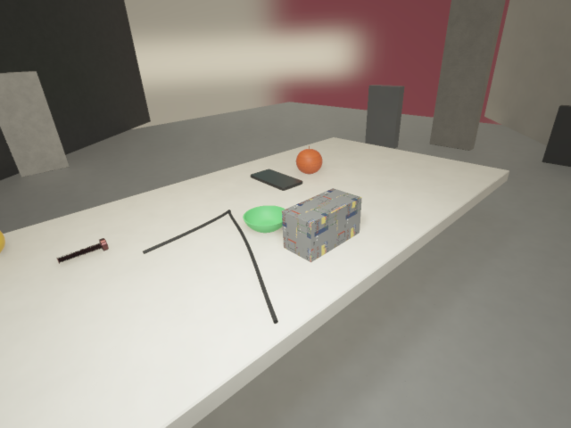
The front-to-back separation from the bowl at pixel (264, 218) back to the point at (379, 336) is 51.1 cm.
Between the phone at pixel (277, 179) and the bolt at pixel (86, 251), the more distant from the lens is the phone.
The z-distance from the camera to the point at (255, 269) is 51.3 cm.
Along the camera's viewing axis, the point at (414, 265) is 154.6 cm out.
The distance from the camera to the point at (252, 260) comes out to 53.5 cm.
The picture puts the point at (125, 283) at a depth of 50.3 cm.
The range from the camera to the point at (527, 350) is 109.6 cm.
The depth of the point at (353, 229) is 59.2 cm.
